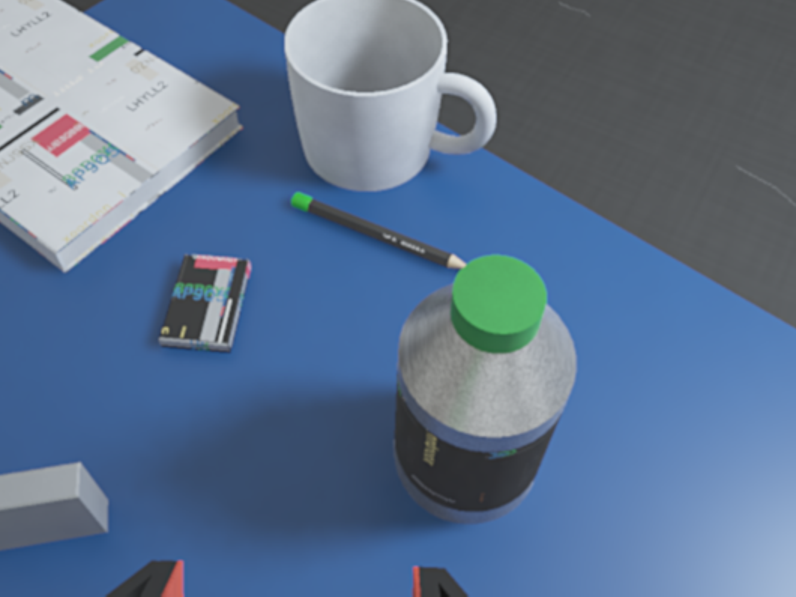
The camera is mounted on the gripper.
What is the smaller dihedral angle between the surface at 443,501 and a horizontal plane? About 90°
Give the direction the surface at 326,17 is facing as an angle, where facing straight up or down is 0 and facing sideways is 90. About 89°
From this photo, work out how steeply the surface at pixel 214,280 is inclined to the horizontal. About 0°
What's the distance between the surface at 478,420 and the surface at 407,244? About 16 cm
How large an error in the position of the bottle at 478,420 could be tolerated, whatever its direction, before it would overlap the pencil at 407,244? About 6 cm
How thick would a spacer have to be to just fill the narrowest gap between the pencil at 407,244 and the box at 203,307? About 4 cm
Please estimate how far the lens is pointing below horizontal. About 57°
